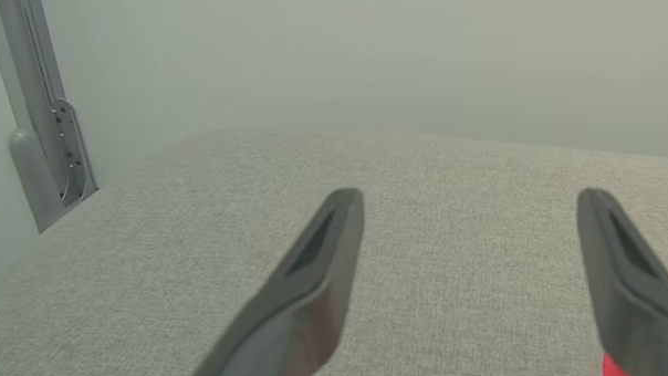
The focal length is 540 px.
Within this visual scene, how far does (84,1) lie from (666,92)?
832mm

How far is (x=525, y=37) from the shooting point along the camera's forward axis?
69.3cm

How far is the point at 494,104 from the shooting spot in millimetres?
749

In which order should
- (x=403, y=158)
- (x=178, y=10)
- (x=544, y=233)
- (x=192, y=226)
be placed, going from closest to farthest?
(x=544, y=233)
(x=192, y=226)
(x=403, y=158)
(x=178, y=10)

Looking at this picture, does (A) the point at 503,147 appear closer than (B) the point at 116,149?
Yes

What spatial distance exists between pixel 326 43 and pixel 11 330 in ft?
1.822

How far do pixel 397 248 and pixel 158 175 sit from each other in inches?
8.72

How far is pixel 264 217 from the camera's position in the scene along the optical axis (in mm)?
377

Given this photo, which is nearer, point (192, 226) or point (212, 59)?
point (192, 226)

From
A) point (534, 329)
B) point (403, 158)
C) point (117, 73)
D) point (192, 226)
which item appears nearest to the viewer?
point (534, 329)

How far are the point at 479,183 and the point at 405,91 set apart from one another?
40.0cm

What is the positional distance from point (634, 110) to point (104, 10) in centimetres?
76.8

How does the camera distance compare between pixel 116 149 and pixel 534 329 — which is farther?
pixel 116 149

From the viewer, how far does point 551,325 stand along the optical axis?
0.267 metres

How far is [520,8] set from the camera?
0.676 meters

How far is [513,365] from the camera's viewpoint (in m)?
0.249

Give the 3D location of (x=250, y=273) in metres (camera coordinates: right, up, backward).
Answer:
(-0.046, -0.049, -0.325)

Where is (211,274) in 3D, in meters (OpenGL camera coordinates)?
(-0.068, -0.050, -0.331)

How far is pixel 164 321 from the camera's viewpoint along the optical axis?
302 millimetres

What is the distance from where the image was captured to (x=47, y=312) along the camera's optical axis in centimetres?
32.4

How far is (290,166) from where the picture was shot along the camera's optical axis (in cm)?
44.3

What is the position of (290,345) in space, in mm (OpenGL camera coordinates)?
(-6, -22, -78)

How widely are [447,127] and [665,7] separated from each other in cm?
33.6
